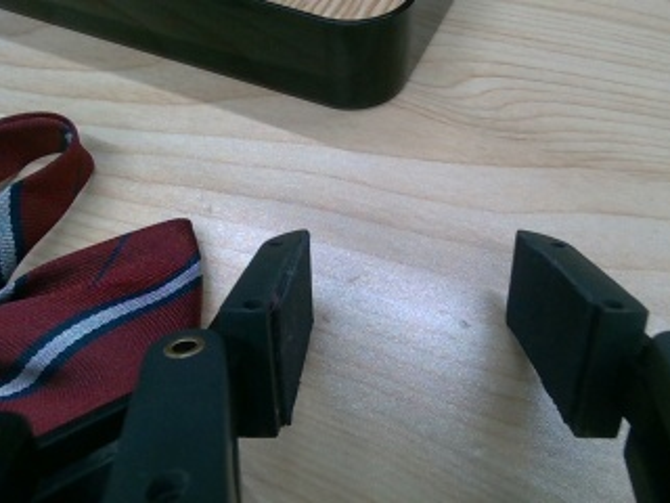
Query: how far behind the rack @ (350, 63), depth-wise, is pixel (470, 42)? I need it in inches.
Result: My estimate is 1 inch.
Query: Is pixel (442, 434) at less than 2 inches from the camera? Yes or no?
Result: No
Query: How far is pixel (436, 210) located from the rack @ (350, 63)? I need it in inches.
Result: Around 2 inches, point to point.
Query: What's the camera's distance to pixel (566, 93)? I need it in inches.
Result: 6 inches or so.
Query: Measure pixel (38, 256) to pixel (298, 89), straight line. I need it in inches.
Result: It comes to 3 inches.
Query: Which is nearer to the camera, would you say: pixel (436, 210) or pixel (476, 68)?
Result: Pixel (436, 210).
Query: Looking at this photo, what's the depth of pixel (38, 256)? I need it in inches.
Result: That's 5 inches.
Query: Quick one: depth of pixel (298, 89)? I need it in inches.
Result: Looks like 6 inches.
